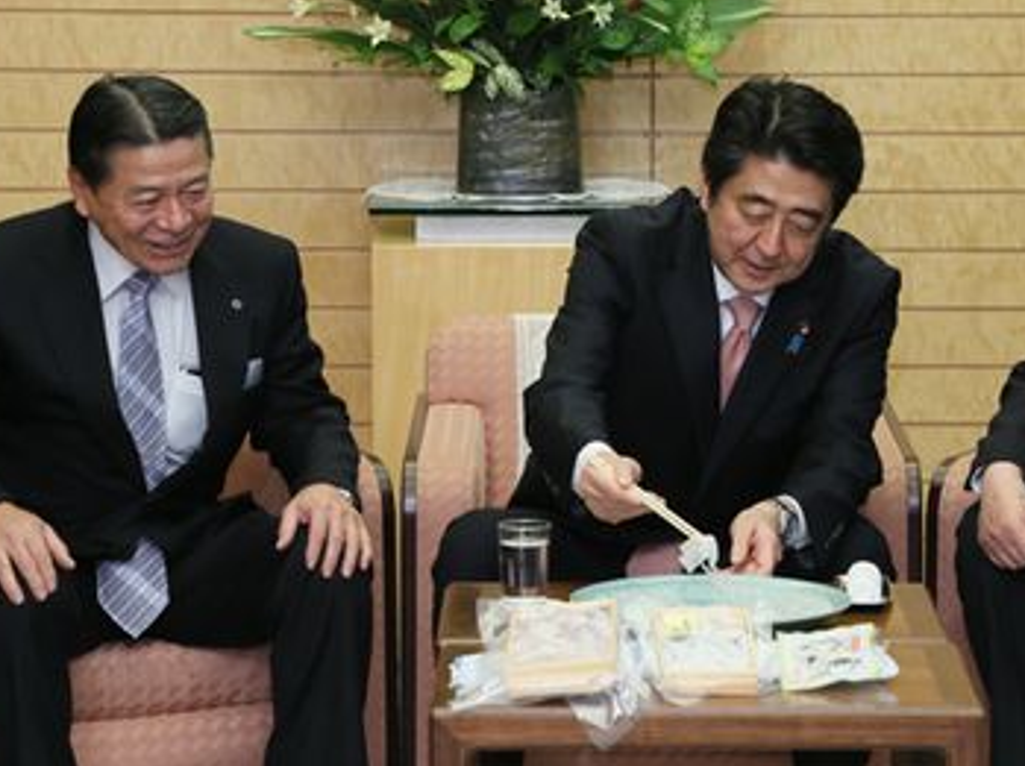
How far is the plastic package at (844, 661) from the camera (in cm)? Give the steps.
Endpoints: (776, 669), (891, 655)
Actual size ≈ 14.7 cm
Apparent size = √((891 - 776)² + (669 - 655)²) = 116 px
Focal length ≈ 2640 px
Distance = focal length · actual size / apparent size = 2640 · 14.7 / 116 = 334.6 cm
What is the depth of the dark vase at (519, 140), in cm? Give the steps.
Endpoints: (457, 140), (580, 140)
Actual size ≈ 24.0 cm
Apparent size = 580 - 457 = 123 px
Distance = focal length · actual size / apparent size = 2640 · 24.0 / 123 = 515.1 cm
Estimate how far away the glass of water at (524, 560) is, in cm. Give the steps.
Endpoints: (524, 515), (524, 596)
Actual size ≈ 11.2 cm
Apparent size = 596 - 515 = 81 px
Distance = focal length · actual size / apparent size = 2640 · 11.2 / 81 = 365.0 cm
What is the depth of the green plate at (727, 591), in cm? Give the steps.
Endpoints: (578, 588), (846, 611)
Actual size ≈ 37.2 cm
Apparent size = √((846 - 578)² + (611 - 588)²) = 269 px
Distance = focal length · actual size / apparent size = 2640 · 37.2 / 269 = 365.1 cm
